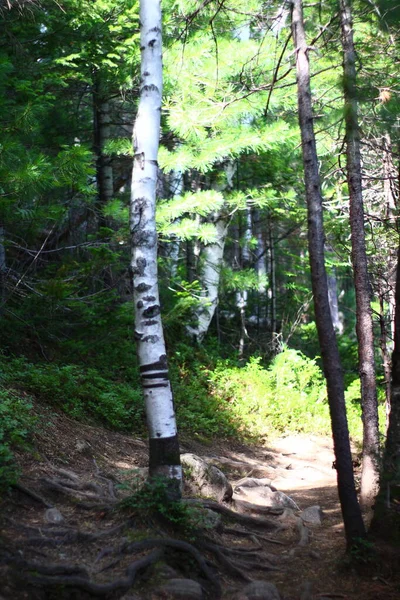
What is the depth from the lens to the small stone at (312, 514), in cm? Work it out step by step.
Edge pixels: (300, 515), (322, 515)
Actual size parallel to the image plane ≈ 32.0 cm
Apparent size = 322 − 300 = 22 px
Focal length ≈ 620 px
Depth = focal length × actual size / apparent size = 620 × 32.0 / 22 = 901.8 cm
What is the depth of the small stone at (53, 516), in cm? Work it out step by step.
Edge pixels: (44, 517), (63, 517)
Actual size parallel to the image plane ≈ 19.7 cm
Apparent size = 63 − 44 = 19 px
Depth = focal length × actual size / apparent size = 620 × 19.7 / 19 = 642.8 cm
